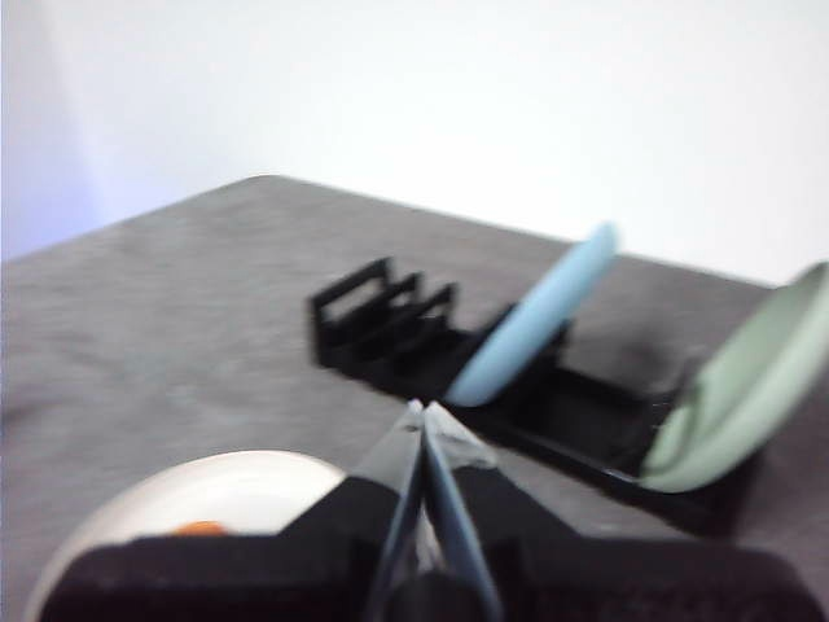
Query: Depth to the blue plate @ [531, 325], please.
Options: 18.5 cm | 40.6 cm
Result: 40.6 cm
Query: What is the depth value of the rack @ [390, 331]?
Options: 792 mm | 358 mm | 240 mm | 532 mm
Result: 532 mm
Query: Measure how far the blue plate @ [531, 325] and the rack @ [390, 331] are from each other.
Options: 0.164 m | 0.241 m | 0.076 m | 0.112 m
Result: 0.164 m
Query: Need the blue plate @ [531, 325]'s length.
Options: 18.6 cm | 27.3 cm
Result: 18.6 cm
